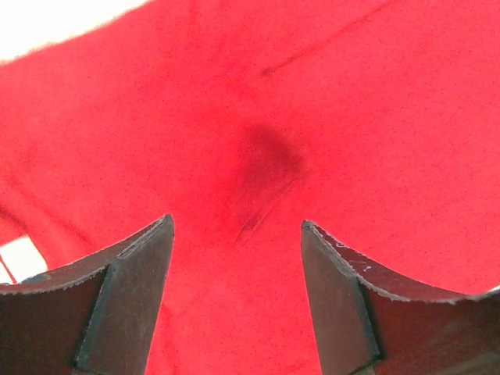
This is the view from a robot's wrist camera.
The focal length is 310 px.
Query: is it lined up with the red cloth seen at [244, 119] within 2.1 centimetres or not
Result: no
Query: How far in front of the tool tip does the red cloth sit along the gripper's pointing direction, ignoring sideways offset (cm)?
Result: Close to 13.4 centimetres.
